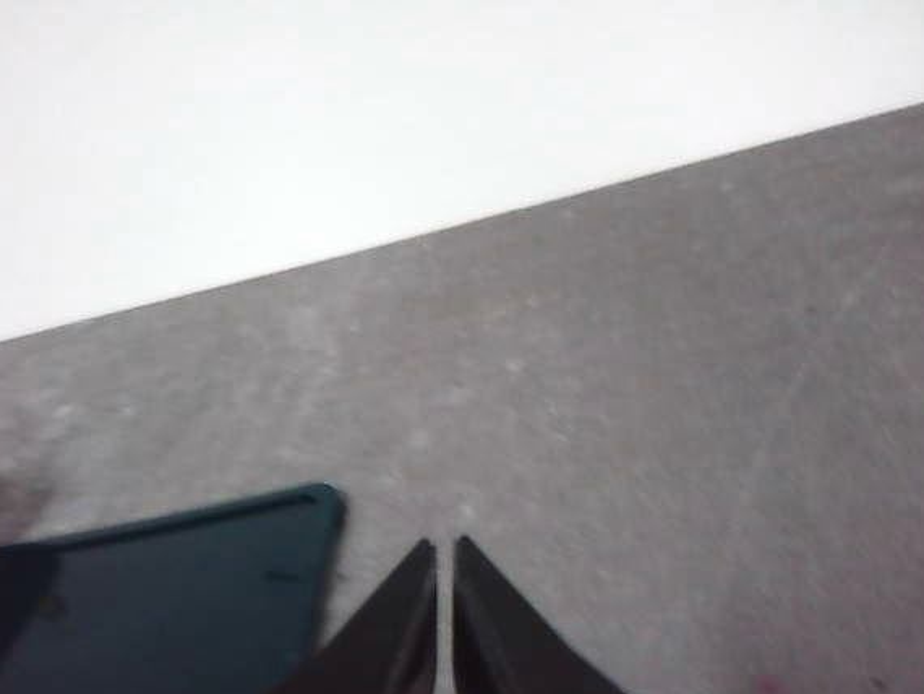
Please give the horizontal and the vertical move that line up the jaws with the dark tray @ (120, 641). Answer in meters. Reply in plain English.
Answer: Shift 0.169 metres to the left and 0.193 metres down.
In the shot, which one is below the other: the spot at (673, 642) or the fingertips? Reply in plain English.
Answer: In the shot, the spot at (673, 642) is below the fingertips.
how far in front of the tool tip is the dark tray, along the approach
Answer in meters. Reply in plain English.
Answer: Still 0.208 metres.
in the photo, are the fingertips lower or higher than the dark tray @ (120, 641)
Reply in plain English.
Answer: In the photo, the fingertips appear higher than the dark tray @ (120, 641).
